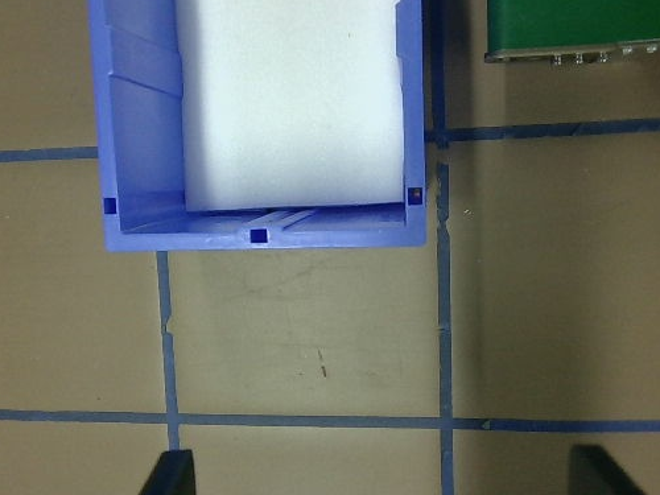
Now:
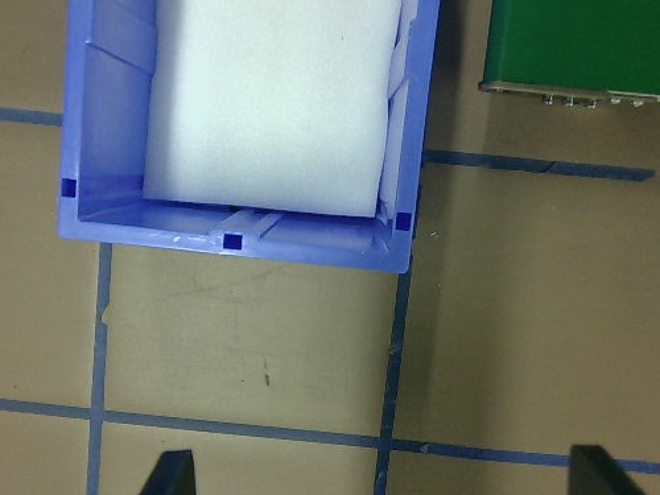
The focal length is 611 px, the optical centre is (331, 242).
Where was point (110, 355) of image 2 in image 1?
[177, 362]
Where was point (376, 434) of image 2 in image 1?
[436, 415]
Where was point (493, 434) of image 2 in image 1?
[555, 406]
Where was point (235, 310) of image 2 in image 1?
[286, 308]
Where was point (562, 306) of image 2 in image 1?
[609, 268]
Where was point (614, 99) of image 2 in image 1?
[625, 49]
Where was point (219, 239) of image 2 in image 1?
[246, 235]
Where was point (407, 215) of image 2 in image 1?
[418, 190]
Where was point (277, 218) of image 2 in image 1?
[309, 213]
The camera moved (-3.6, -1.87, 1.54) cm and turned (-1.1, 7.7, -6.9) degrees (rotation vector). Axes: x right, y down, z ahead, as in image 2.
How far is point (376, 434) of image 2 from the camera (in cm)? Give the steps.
In image 1: (436, 415)
Lens distortion: small
With the camera's turn undone = (436, 415) rotated by (1.1, -7.7, 6.9) degrees = (332, 407)
Parallax in x = 332 − 376 = -44 px
Pixels from centre = 332 − 331 = 1 px
Depth = (focal length × move right − pixels from centre × move ahead) / parallax = (611 × (-3.6) − 1 × 1.54) / (-44) = (-2199.6 − 1.54) / (-44) = -2201.14 / (-44) = 50.0 cm
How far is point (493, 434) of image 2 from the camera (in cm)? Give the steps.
In image 1: (555, 406)
Lens distortion: small
With the camera's turn undone = (555, 406) rotated by (1.1, -7.7, 6.9) degrees = (446, 408)
Parallax in x = 446 − 493 = -47 px
Pixels from centre = 446 − 331 = 115 px
Depth = (focal length × move right − pixels from centre × move ahead) / parallax = (611 × (-3.6) − 115 × 1.54) / (-47) = (-2199.6 − 177.1) / (-47) = -2376.7 / (-47) = 50.6 cm
